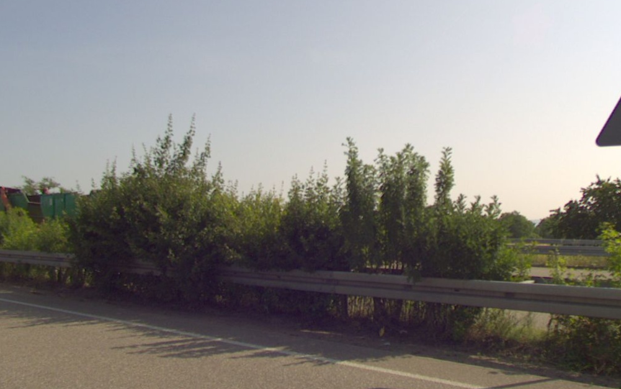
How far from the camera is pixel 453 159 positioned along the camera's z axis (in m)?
7.80

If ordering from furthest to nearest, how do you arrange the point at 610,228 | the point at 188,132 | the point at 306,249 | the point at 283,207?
the point at 188,132 → the point at 283,207 → the point at 306,249 → the point at 610,228

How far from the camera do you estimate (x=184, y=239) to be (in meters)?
9.95

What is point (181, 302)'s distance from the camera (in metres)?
11.0

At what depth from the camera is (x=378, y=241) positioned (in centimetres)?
812

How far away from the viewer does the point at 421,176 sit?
7995 mm

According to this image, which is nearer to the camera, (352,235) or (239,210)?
(352,235)

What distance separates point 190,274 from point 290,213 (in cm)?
202

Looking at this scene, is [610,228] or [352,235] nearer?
[610,228]

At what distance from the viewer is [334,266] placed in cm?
859

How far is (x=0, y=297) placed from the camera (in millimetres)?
12401

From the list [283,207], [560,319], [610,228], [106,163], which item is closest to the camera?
[610,228]

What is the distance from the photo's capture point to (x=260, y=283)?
9428mm

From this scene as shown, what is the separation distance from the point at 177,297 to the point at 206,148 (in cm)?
324

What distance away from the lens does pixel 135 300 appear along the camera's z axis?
11859 mm

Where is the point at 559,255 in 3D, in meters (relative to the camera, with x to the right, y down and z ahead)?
(2.81, 0.67, 6.96)

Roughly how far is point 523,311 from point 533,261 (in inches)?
23.8

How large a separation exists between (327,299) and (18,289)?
9.29 metres

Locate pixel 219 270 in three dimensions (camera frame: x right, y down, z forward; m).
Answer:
(-1.49, 1.20, 10.10)

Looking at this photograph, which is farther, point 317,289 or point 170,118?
point 170,118

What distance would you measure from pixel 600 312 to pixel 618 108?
2.05m

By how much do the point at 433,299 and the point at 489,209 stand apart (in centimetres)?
128

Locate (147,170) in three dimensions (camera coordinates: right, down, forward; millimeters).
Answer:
(-3037, -422, 11548)
